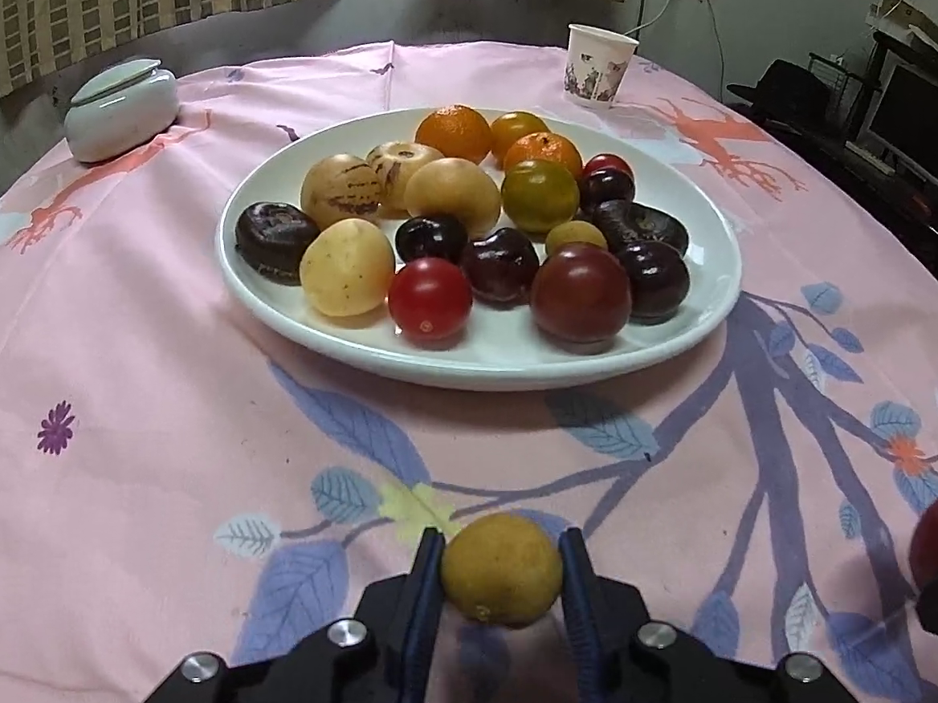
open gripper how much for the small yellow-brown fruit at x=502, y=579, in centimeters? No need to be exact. 3cm
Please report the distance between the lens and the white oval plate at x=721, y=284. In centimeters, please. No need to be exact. 20cm
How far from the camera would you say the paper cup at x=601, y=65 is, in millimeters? 388mm
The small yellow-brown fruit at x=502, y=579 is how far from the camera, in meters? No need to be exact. 0.10m
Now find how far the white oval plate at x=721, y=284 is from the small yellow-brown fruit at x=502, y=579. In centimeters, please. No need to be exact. 17cm
